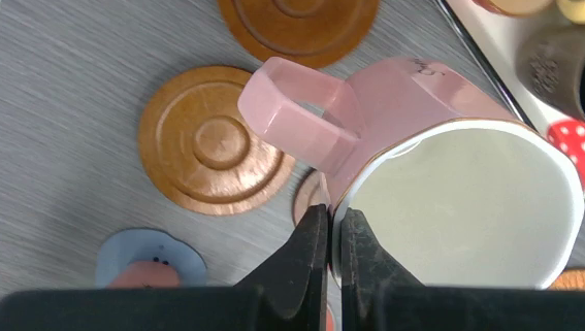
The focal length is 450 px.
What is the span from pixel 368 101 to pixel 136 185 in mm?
232

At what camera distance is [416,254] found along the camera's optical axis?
0.17 metres

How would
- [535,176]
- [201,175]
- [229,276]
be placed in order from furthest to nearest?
[229,276] > [201,175] > [535,176]

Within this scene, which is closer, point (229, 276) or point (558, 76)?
point (558, 76)

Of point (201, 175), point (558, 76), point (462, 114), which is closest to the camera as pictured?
point (462, 114)

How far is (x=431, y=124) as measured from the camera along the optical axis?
0.12 m

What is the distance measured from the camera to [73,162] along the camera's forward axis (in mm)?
327

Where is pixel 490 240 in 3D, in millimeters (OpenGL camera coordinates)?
(75, -29, -162)

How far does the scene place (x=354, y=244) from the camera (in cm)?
10.4

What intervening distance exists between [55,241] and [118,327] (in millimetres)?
353

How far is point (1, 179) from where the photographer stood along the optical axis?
1.073ft

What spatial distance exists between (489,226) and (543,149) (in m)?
0.05

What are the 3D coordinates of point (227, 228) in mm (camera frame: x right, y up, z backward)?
(-49, -49, -354)

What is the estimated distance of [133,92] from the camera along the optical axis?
0.31 m

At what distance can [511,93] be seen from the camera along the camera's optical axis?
323 millimetres

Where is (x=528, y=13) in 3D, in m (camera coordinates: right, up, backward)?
(0.146, 0.094, -0.259)

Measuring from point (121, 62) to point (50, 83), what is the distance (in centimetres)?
4.8

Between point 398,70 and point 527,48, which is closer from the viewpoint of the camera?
point 398,70

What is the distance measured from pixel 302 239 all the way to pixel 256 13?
0.730ft

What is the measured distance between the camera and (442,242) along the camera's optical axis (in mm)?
170

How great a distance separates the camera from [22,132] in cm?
31.8

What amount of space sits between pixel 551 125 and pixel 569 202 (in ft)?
0.81

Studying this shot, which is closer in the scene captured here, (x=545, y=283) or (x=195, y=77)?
(x=545, y=283)
